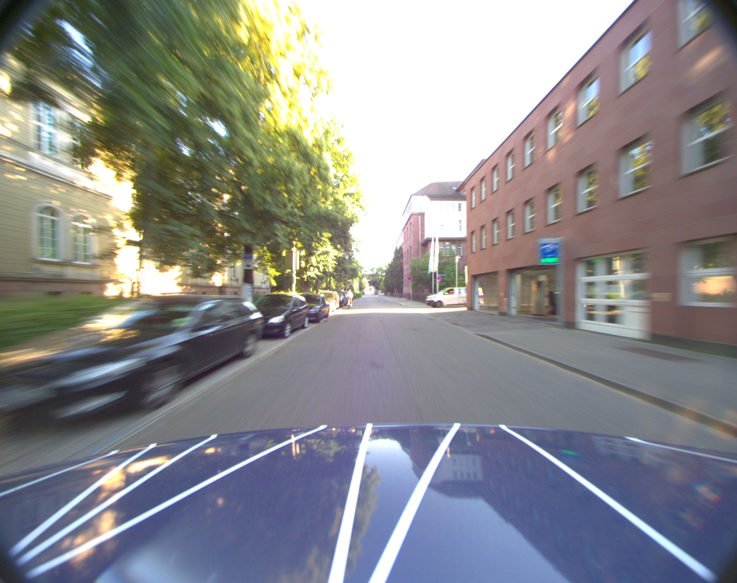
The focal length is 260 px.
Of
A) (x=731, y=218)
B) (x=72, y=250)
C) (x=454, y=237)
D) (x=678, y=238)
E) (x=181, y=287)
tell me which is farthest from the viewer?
(x=454, y=237)

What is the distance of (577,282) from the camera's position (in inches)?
358

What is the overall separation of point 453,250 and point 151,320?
132 feet

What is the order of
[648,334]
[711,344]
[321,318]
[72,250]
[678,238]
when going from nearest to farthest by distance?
[711,344] → [678,238] → [648,334] → [321,318] → [72,250]

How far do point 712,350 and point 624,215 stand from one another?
391 centimetres

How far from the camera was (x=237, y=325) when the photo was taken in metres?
5.60

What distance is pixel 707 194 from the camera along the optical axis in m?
5.57

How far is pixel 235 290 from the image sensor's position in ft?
116

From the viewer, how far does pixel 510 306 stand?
13.6 meters

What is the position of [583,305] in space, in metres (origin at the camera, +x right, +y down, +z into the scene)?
(7.44, 0.40, 9.03)

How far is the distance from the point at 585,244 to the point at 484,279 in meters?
10.0

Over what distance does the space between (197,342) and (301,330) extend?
687 cm

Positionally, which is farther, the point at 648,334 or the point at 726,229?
the point at 648,334

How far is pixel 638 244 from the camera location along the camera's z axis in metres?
7.00

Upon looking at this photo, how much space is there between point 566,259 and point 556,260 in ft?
1.60

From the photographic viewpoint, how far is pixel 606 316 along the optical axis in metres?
9.45

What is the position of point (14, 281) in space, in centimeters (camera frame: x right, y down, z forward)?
(-1858, -68, 1351)

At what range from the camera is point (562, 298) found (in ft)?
30.8

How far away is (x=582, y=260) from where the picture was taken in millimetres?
8816

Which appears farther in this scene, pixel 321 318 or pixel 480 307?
pixel 480 307

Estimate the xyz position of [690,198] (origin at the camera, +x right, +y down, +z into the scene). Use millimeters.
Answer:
(7302, -2178, 5895)

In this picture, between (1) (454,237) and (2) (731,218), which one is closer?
(2) (731,218)

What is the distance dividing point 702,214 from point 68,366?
11338 mm
